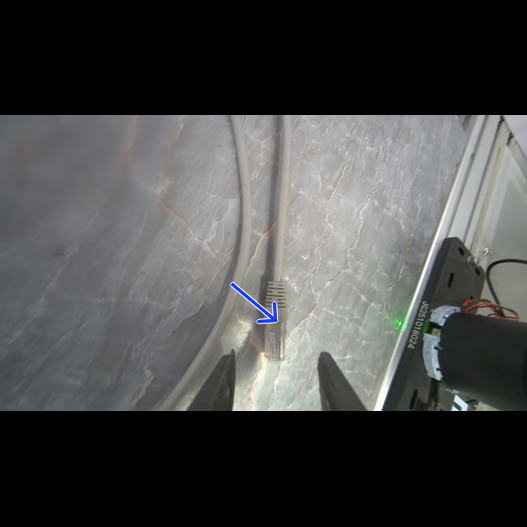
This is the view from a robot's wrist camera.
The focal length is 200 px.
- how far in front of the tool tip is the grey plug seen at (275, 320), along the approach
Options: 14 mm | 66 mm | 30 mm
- 30 mm
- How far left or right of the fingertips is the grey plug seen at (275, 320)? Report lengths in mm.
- right: 3 mm
